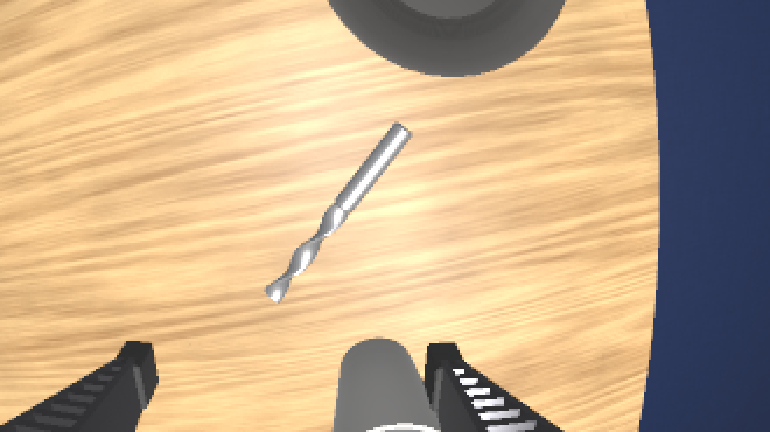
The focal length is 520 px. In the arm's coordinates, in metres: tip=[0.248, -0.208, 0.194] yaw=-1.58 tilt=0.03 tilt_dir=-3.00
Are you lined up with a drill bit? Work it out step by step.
Drill bit: pixel (344, 206)
Where the gripper would land: (302, 202)
Offset right in the image: about 0.024 m
Offset up in the image: about 0.001 m
Image right, in the arm's axes = (cos(yaw), sin(yaw)) = (cos(-1.58), sin(-1.58)) = (-0.009, -1.000)
Image up, in the arm's axes = (-sin(yaw), cos(yaw)) = (1.000, -0.009)
Move = offset right * image right + offset up * image up = 0.024 * (-0.009, -1.000) + 0.001 * (1.000, -0.009) = (0.001, -0.024) m
Target = tip + move = (0.248, -0.208) + (0.001, -0.024) = (0.249, -0.232) m
Distance to move = sqrt(0.001^2 + (-0.024)^2) = 0.024 m
Lined up (within 0.02 m)? 0.024 >= 0.02, so no
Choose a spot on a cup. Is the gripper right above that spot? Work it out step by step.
Cup: pixel (379, 405)
Where the gripper would land: (302, 202)
Offset right in the image: about 0.041 m
Offset up in the image: about -0.089 m
Image right, in the arm's axes = (cos(yaw), sin(yaw)) = (cos(-1.58), sin(-1.58)) = (-0.009, -1.000)
Image up, in the arm's axes = (-sin(yaw), cos(yaw)) = (1.000, -0.009)
Move = offset right * image right + offset up * image up = 0.041 * (-0.009, -1.000) + (-0.089) * (1.000, -0.009) = (-0.089, -0.040) m
Target = tip + move = (0.248, -0.208) + (-0.089, -0.040) = (0.159, -0.248) m
Distance to move = sqrt((-0.089)^2 + (-0.040)^2) = 0.098 m
Lined up (within 0.02 m)? 0.098 >= 0.02, so no
